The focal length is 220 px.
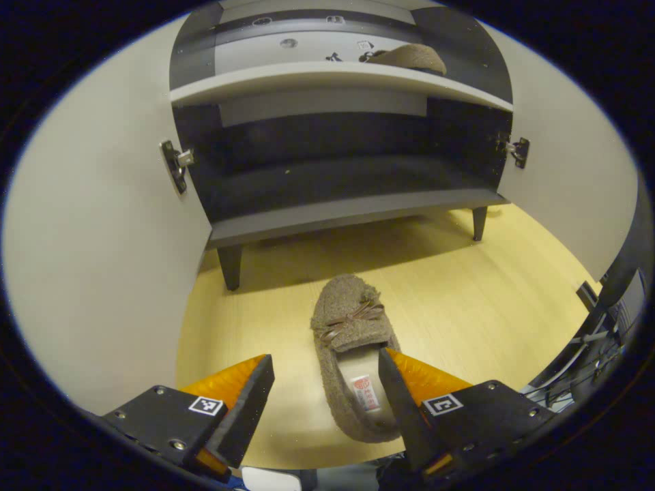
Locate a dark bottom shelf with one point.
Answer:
[348,205]

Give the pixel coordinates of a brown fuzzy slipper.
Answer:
[355,348]

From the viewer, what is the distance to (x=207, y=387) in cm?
6.9

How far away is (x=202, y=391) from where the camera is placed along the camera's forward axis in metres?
0.06

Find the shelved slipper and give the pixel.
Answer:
(409, 58)

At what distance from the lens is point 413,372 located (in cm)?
9.2

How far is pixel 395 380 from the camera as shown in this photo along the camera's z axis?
0.09 metres

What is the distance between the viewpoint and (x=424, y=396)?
66 millimetres
